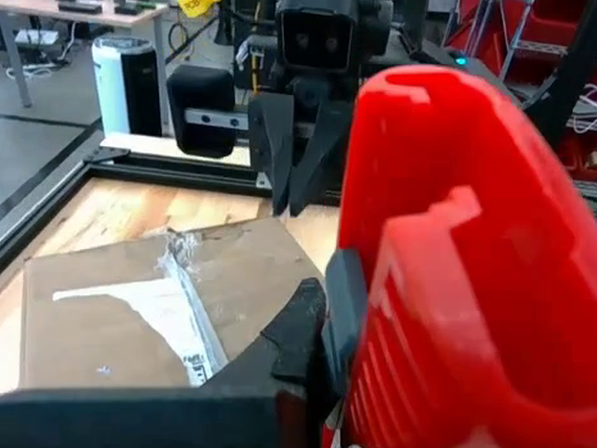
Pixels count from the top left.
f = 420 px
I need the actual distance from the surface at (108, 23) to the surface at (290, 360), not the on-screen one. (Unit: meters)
approx. 2.460 m
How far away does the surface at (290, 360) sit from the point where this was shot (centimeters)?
approx. 6.5 cm
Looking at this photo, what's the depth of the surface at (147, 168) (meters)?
approx. 0.730 m
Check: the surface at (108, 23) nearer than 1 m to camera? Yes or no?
no
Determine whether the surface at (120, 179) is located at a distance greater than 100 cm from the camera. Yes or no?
no
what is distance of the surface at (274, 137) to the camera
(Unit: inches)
approx. 9.9 in
